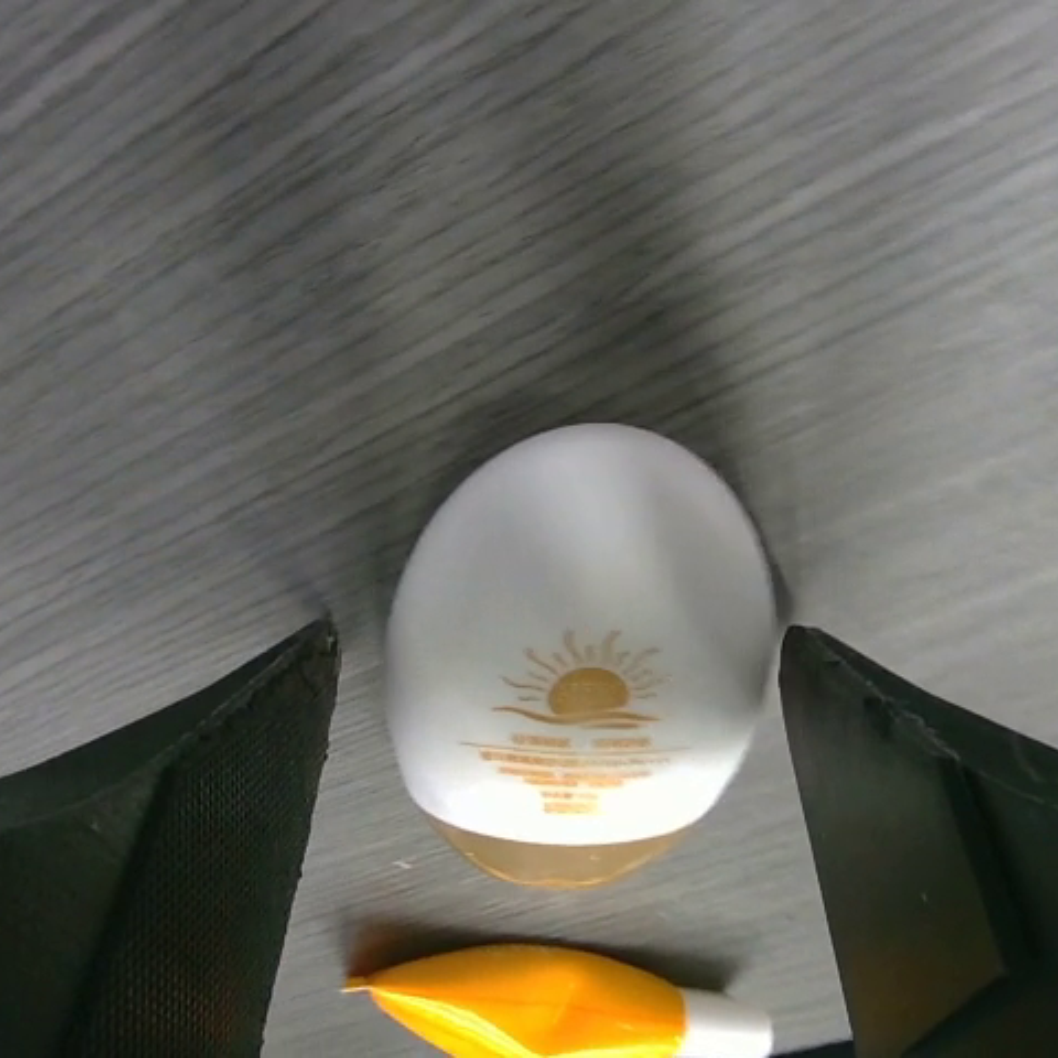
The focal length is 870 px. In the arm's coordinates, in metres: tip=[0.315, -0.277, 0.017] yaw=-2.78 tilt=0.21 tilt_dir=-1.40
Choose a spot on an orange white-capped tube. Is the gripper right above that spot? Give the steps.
Orange white-capped tube: at (499, 1001)
Spot straight below the gripper: (566, 639)
Offset right in the image: about -0.018 m
Offset up in the image: about -0.121 m
Image right, in the arm's axes = (cos(yaw), sin(yaw)) = (cos(-2.78), sin(-2.78)) = (-0.935, -0.354)
Image up, in the arm's axes = (-sin(yaw), cos(yaw)) = (0.354, -0.935)
Move = offset right * image right + offset up * image up = -0.018 * (-0.935, -0.354) + (-0.121) * (0.354, -0.935) = (-0.026, 0.120) m
Goal = tip + move = (0.315, -0.277) + (-0.026, 0.120) = (0.289, -0.157) m
Distance to move = sqrt((-0.026)^2 + 0.120^2) = 0.123 m
Lined up (within 0.02 m)? 0.123 >= 0.02, so no
